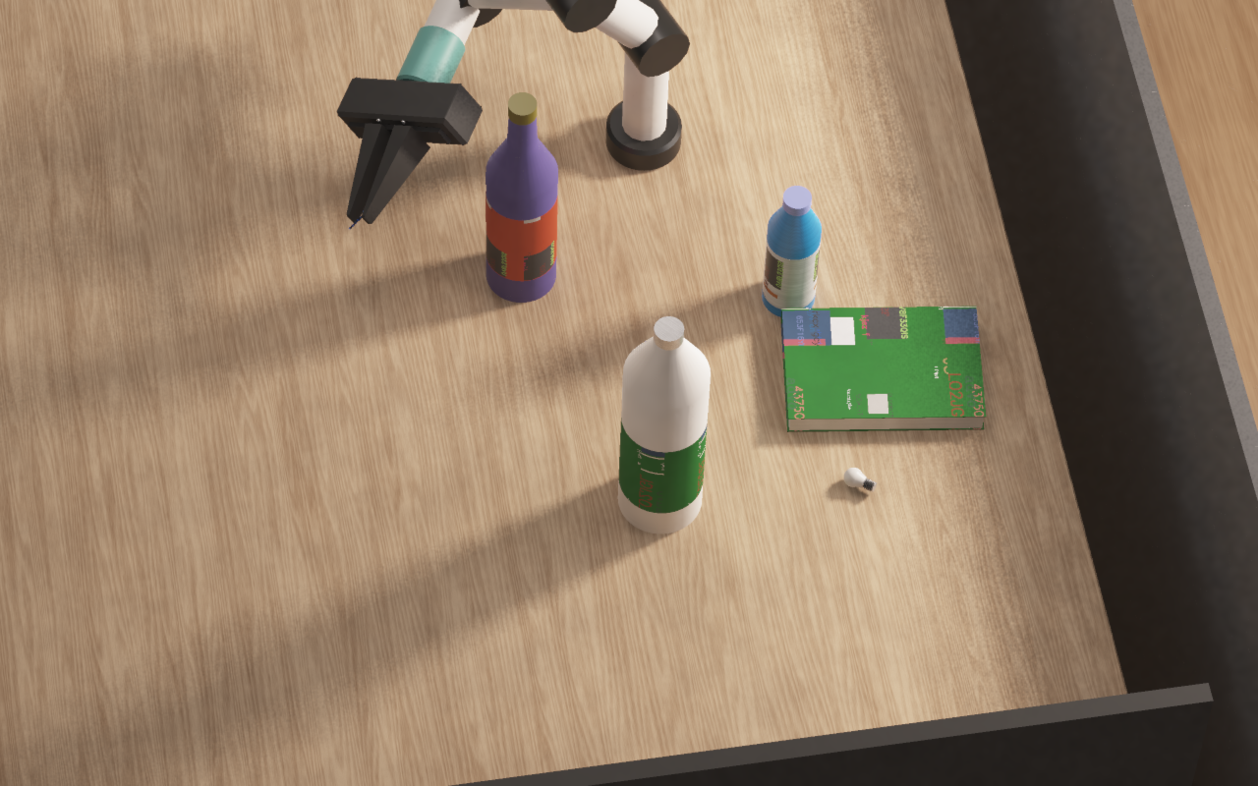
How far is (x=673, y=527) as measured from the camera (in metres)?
4.82

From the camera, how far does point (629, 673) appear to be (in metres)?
4.73

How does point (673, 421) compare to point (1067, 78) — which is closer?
point (673, 421)

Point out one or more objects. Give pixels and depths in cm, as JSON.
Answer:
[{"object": "book", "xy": [883, 368], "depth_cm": 491.9}, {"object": "bulb", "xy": [858, 479], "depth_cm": 485.0}]

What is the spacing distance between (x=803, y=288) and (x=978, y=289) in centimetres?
20.3

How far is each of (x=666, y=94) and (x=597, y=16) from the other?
0.780ft

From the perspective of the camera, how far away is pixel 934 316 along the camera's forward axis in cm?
495.9

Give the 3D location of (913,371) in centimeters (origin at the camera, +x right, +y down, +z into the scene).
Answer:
(30.2, -2.2, 491.8)

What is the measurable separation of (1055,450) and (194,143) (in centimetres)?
100.6

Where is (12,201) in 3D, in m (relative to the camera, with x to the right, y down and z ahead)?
(-0.671, -0.208, 5.045)

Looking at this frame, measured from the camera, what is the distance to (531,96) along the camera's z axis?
15.628 feet

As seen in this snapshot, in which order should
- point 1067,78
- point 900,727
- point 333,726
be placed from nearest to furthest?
point 900,727 → point 333,726 → point 1067,78

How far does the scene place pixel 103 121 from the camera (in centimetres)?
510.9

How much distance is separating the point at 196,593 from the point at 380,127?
0.55 m

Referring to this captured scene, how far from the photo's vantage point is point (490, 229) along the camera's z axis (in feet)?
16.09

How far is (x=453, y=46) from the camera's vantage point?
498.8 cm

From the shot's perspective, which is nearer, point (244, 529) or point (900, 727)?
point (900, 727)

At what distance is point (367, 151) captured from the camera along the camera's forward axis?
4.95m
